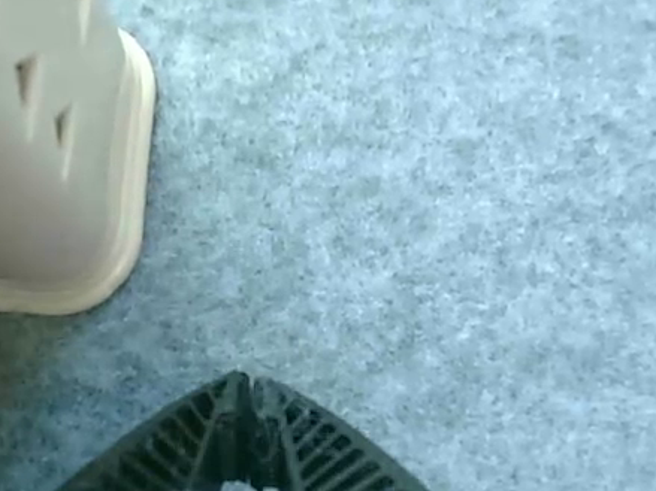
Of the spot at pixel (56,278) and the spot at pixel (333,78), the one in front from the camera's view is the spot at pixel (56,278).
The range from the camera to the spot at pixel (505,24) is 17.9 cm.
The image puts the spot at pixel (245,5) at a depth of 17.8 cm.
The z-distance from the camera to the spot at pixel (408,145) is 16.8 cm.
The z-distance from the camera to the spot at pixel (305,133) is 16.8 cm.
